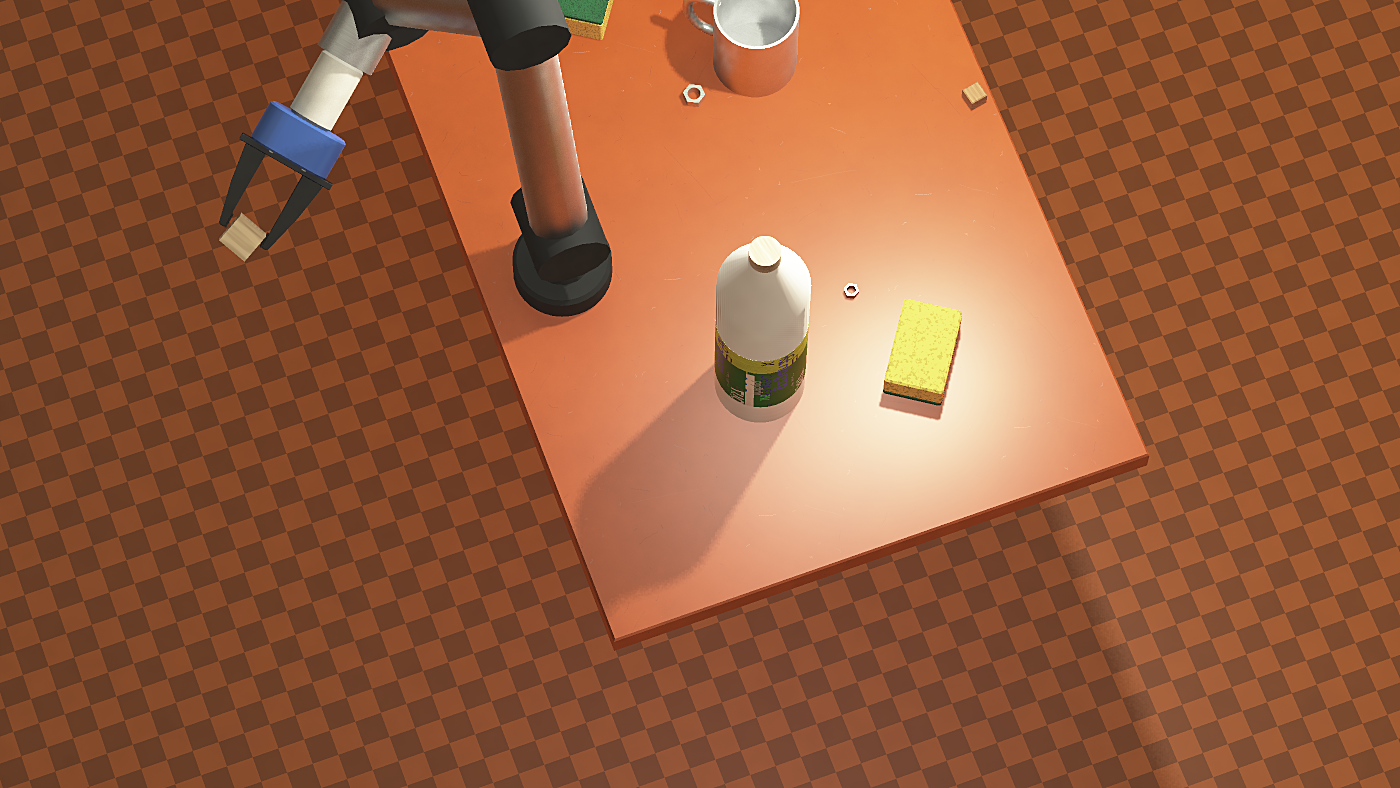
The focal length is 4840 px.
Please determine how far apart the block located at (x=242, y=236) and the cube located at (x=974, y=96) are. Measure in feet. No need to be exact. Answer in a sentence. Measured in 3D, the distance from the block located at (x=242, y=236) to the cube located at (x=974, y=96) is 3 feet.
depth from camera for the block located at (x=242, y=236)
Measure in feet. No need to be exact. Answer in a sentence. The block located at (x=242, y=236) lies at roughly 14 feet from the camera.
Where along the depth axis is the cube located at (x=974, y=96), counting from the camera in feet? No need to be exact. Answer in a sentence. The scene depth at the cube located at (x=974, y=96) is 16 feet.
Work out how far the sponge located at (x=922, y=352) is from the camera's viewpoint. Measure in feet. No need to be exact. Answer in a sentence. The range from the camera to the sponge located at (x=922, y=352) is 15 feet.
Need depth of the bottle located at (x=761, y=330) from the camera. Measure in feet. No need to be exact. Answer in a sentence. The scene depth at the bottle located at (x=761, y=330) is 15 feet.
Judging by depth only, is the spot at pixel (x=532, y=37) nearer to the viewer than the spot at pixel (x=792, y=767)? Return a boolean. True
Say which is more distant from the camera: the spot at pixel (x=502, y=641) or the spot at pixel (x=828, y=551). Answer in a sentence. In terms of distance to the camera, between the spot at pixel (x=502, y=641) and the spot at pixel (x=828, y=551) the larger belongs to the spot at pixel (x=502, y=641).
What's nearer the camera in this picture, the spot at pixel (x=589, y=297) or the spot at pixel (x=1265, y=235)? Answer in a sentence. Of the spot at pixel (x=589, y=297) and the spot at pixel (x=1265, y=235), the shallower in depth is the spot at pixel (x=589, y=297).
